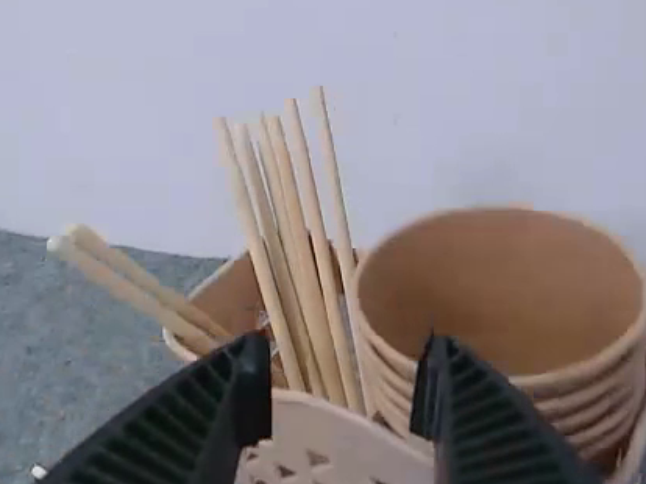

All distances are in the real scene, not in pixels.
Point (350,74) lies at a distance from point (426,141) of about 0.063 meters.
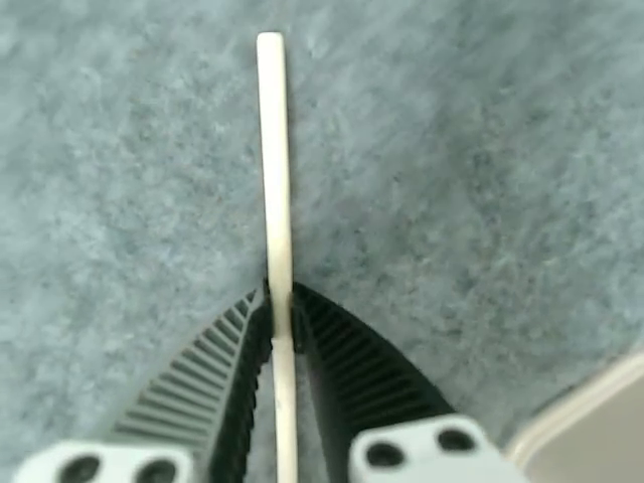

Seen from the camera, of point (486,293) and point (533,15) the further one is point (486,293).
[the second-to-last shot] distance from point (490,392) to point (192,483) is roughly 0.047 meters
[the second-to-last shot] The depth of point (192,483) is 0.091 meters.
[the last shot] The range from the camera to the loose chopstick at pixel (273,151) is 0.116 meters.
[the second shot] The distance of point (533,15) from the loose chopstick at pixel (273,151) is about 0.073 meters.
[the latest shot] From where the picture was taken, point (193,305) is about 0.130 meters away.
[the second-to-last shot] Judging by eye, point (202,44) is 0.448 meters from the camera.
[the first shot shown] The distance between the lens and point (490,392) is 0.111 meters.
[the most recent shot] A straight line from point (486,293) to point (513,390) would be 0.040 meters long.
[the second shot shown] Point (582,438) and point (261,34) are 0.164 meters apart.
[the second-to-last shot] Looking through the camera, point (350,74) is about 0.424 meters away.
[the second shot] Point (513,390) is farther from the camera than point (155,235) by 0.033 meters.
